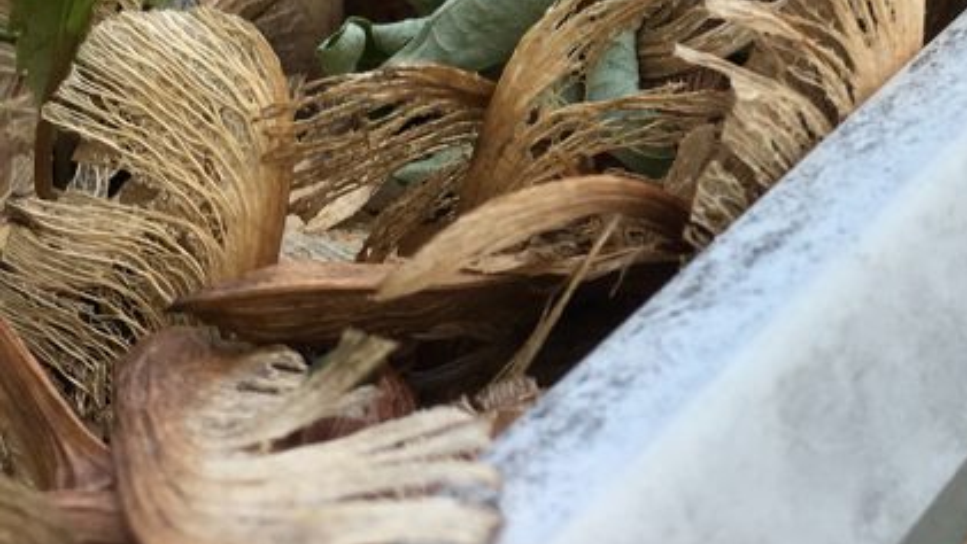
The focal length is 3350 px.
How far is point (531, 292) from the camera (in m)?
0.312
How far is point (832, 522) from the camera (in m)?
0.283
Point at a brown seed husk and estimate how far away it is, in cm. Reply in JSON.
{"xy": [460, 267], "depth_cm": 30.1}
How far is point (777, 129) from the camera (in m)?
0.318
